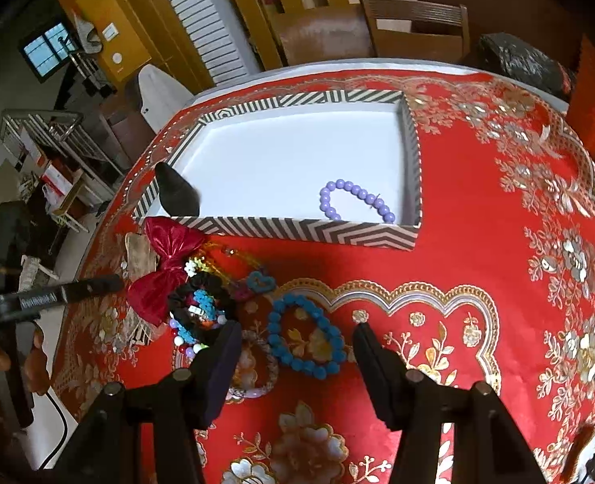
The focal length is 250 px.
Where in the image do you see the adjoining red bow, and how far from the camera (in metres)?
(165, 266), 0.214 metres

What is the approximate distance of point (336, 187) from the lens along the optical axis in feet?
0.78

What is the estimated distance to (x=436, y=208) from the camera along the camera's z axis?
20.1 cm

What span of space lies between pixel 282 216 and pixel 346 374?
0.15 meters

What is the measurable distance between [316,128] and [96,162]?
7.907ft

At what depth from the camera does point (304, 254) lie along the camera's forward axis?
0.21 meters

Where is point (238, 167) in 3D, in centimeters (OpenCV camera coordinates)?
(-7.5, -9.6, 30.0)

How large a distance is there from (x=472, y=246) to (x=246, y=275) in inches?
7.95

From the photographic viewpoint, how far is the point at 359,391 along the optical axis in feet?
0.47

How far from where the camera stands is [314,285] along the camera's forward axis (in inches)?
7.65

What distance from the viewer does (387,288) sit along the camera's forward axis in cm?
17.7

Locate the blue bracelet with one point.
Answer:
(306, 338)

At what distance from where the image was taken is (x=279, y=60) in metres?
0.86

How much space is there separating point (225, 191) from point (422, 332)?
0.25 meters

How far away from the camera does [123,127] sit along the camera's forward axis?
2.734 ft

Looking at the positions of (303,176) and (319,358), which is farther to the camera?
(303,176)

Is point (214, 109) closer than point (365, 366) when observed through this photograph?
No

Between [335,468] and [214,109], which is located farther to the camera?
[214,109]

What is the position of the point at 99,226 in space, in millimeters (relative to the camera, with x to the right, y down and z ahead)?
(-378, -39, 361)
